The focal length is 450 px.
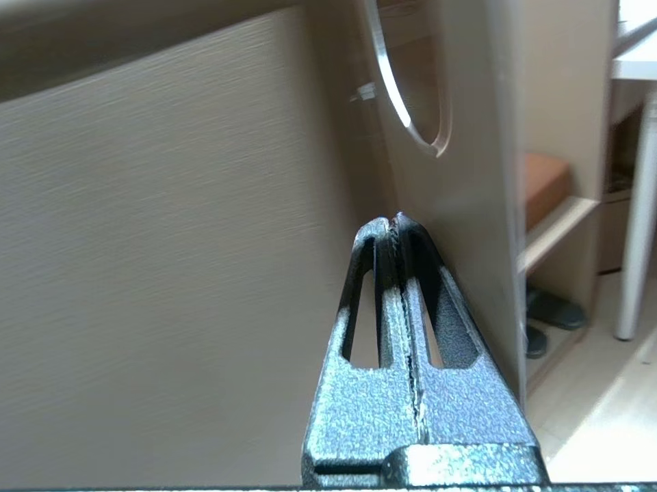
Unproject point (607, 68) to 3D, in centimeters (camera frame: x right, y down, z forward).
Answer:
(48.8, -31.1, 75.4)

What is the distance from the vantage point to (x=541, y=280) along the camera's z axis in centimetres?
116.2

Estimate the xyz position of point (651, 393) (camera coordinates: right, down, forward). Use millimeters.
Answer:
(753, 344, 992)

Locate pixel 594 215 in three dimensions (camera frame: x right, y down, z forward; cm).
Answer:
(58.8, -6.8, 95.3)

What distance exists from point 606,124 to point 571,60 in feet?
0.453

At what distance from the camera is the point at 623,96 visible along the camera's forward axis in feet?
2.801

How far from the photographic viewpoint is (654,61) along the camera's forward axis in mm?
714

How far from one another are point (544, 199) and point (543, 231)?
0.233 ft

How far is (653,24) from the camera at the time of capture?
79.9 cm

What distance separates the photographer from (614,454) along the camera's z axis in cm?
91.9

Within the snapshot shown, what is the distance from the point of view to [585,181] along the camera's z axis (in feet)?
3.014

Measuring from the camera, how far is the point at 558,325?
3.618 ft

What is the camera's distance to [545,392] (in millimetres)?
1069

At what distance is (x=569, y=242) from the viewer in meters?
1.030
